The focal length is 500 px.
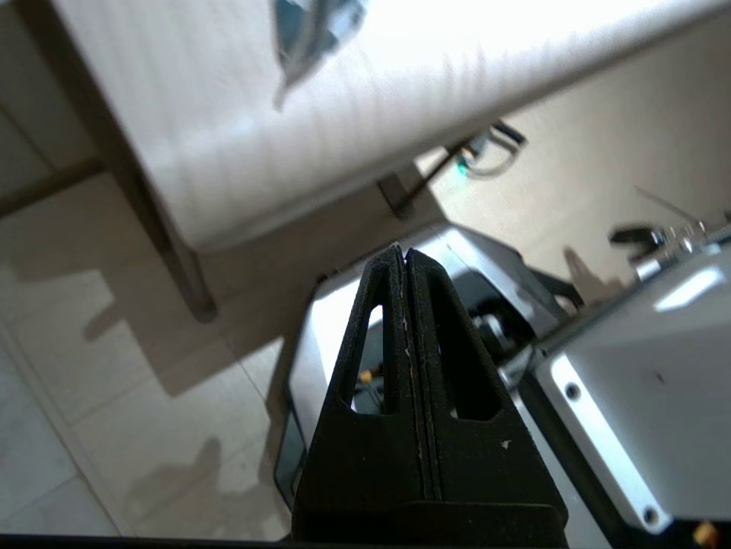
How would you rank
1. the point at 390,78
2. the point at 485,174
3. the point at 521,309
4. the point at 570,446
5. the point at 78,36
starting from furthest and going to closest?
the point at 485,174 → the point at 521,309 → the point at 570,446 → the point at 390,78 → the point at 78,36

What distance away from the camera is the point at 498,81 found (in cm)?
27.0

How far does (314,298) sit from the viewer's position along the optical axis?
2.401 feet

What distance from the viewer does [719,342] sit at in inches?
9.39

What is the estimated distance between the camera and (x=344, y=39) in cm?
23.5

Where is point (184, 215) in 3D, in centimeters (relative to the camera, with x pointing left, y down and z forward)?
(7.8, -2.5, 21.4)

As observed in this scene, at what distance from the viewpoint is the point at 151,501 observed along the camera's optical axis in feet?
2.79

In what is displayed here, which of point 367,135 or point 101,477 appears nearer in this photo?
point 367,135

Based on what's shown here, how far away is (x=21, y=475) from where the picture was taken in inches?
31.82

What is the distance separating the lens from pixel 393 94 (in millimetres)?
242

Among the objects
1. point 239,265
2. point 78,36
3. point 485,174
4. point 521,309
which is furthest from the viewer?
point 485,174

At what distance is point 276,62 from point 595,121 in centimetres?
120.2

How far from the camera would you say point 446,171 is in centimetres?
110.3

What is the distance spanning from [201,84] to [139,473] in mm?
838

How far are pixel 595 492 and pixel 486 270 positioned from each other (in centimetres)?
50.3

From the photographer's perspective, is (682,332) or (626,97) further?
(626,97)

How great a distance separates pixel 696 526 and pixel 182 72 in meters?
0.40

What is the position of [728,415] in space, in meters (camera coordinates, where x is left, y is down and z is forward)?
(-0.185, 0.072, 0.252)

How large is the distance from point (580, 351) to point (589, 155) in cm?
101.9

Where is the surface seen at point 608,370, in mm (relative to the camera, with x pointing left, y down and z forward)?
(-153, 60, 311)

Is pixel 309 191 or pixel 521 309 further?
pixel 521 309

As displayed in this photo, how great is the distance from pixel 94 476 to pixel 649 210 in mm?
1334

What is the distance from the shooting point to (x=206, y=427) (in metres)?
0.90
